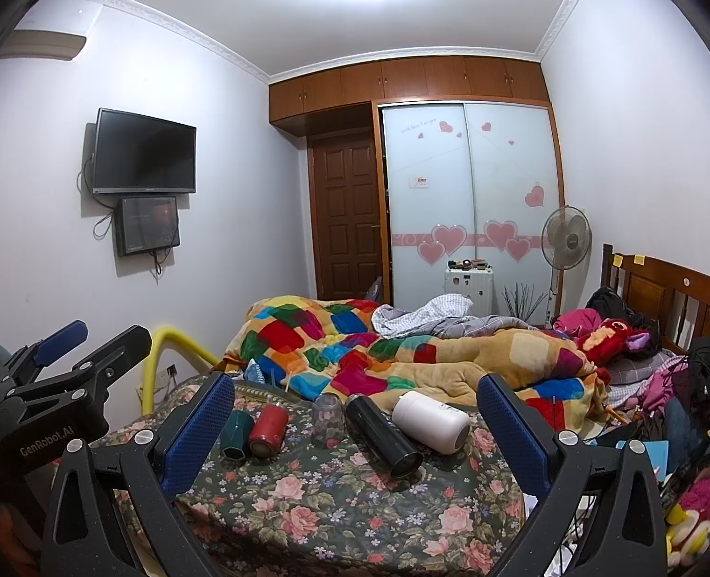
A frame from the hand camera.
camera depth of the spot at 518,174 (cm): 195
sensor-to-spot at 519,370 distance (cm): 72
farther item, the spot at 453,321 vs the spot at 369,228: spot at 369,228
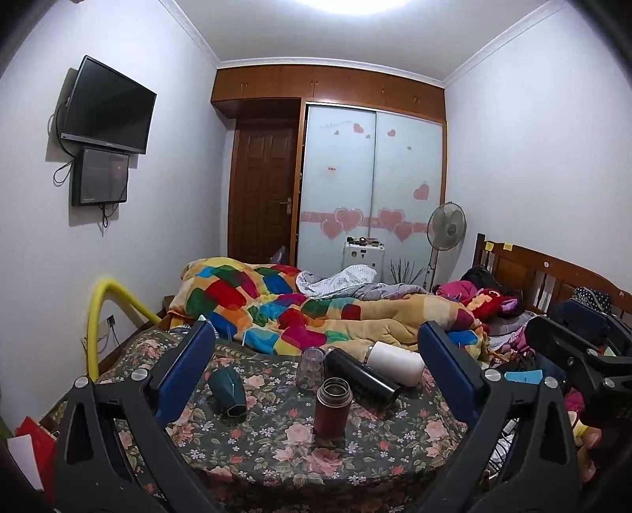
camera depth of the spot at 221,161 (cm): 276
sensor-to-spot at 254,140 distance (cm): 283
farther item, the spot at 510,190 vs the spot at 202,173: spot at 202,173
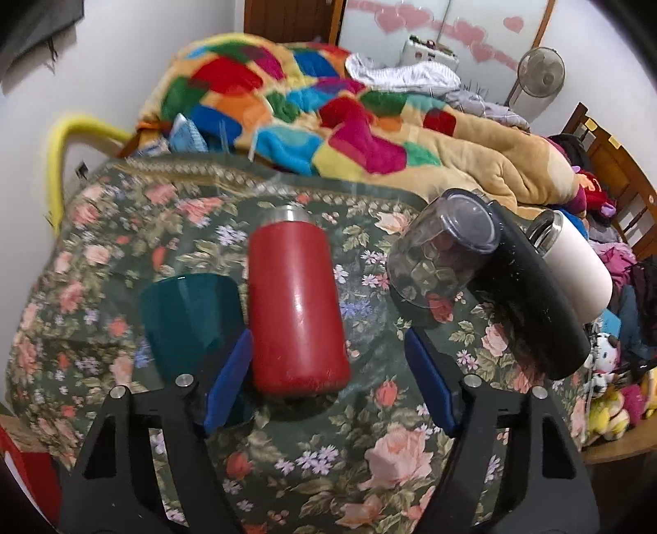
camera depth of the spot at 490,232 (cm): 15
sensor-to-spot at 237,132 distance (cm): 40
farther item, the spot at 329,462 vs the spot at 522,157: spot at 522,157
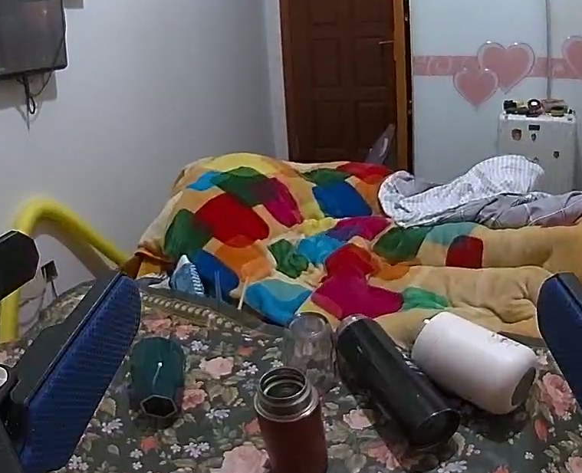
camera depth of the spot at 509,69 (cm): 203
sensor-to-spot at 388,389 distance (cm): 49
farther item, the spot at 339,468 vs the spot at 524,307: spot at 524,307
